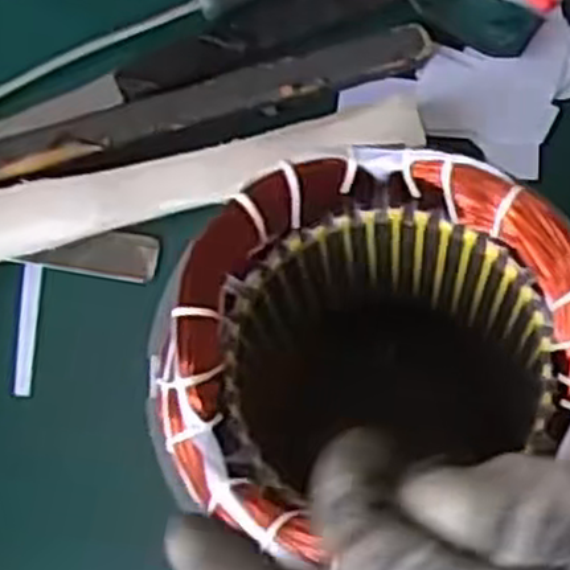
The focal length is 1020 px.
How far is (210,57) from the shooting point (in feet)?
1.689

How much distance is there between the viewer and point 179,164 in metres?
0.485

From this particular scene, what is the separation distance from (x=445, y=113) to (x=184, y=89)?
0.131m

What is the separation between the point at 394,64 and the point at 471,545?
299 mm

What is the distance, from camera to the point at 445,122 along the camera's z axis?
1.653 feet

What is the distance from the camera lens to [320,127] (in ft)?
1.613

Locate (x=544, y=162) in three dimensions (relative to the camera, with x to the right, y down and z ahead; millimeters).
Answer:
(129, -61, 496)

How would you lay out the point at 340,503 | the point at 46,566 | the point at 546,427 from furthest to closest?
the point at 46,566
the point at 546,427
the point at 340,503

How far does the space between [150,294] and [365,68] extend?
15.5cm

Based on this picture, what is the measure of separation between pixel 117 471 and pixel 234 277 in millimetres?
192

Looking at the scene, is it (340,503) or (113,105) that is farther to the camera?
(113,105)

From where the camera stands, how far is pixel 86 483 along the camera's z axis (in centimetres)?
49.7

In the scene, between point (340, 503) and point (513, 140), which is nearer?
point (340, 503)

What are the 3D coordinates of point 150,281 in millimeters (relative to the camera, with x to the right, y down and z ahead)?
(-65, -2, 503)

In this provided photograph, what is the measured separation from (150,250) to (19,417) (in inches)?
3.98

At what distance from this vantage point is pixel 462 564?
0.260m

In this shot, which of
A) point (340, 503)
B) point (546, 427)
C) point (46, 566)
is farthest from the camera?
point (46, 566)

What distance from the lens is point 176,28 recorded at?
1.703ft

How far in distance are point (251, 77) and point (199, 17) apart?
0.045 m

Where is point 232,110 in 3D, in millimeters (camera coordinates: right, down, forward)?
(-26, -86, 504)

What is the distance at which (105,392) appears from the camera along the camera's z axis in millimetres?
506

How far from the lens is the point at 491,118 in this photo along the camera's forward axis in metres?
0.502

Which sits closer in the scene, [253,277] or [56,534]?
[253,277]
